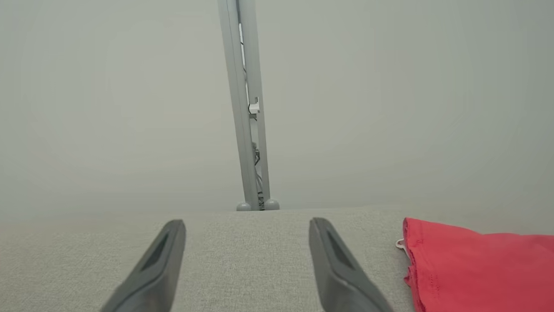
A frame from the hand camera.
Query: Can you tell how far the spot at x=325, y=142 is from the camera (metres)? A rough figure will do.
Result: 0.75 metres.
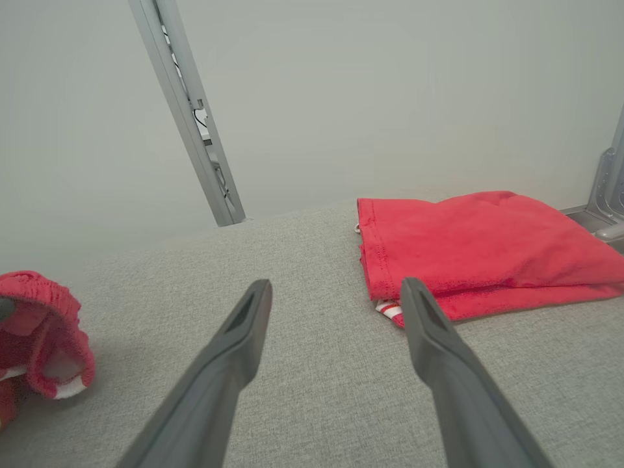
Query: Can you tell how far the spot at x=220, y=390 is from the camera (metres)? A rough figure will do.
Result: 0.07 metres.
